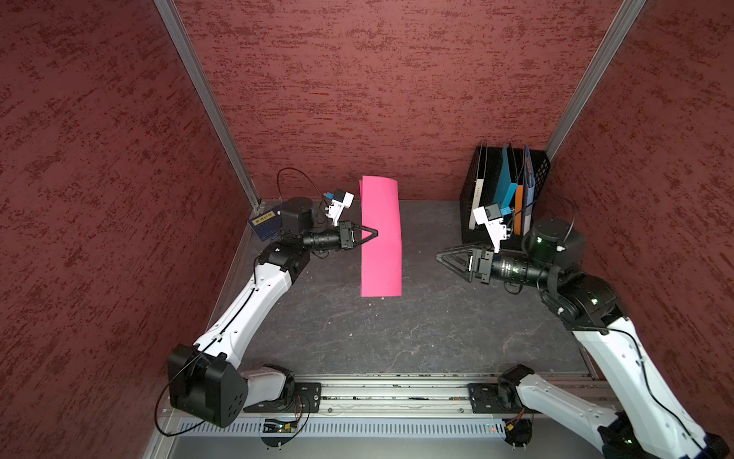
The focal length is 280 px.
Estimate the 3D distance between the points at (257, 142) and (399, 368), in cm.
92.4
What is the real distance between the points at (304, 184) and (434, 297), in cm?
70.5
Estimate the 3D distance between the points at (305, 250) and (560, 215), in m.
0.935
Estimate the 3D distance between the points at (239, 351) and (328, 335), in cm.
45.8
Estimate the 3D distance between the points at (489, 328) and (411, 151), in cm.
67.8
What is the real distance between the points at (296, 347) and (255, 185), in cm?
72.4
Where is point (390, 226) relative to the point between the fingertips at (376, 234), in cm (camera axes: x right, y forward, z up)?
3.6, 2.8, 1.9
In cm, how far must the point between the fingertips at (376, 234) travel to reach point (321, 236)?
14.0
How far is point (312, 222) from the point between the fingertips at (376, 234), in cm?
16.5
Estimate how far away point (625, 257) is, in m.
0.748
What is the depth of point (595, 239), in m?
0.855
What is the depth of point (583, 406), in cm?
51.7
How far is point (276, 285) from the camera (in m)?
0.506
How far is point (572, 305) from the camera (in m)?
0.412
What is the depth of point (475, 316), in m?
0.910
